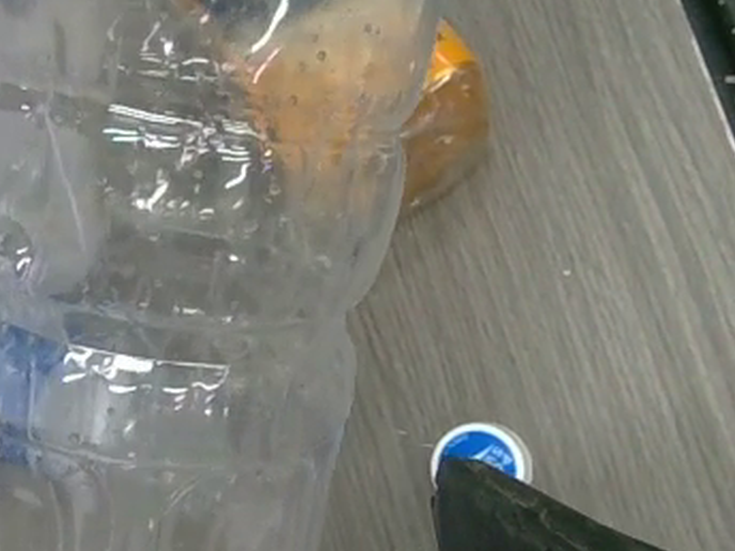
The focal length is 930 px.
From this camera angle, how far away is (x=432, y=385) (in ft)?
1.074

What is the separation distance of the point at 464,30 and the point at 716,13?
7.8cm

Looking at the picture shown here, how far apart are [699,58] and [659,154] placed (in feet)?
0.106

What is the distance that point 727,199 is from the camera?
31.5cm

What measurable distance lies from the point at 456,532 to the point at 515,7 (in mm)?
244

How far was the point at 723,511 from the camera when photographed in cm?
29.9

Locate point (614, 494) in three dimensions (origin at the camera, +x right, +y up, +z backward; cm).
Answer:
(7.6, -7.0, -30.7)

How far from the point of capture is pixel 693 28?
0.329 metres

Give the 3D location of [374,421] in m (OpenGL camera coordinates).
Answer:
(0.002, -0.052, -0.330)

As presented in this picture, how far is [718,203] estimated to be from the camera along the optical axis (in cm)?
31.6

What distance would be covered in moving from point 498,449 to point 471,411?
18 millimetres

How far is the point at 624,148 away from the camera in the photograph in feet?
1.070

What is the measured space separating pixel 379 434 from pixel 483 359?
0.044 metres

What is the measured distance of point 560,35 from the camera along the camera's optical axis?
339 millimetres

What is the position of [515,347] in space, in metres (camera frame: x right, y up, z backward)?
(0.048, -0.025, -0.323)

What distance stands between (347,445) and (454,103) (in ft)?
0.403

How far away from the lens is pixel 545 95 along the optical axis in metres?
0.336

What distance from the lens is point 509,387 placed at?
12.63 inches
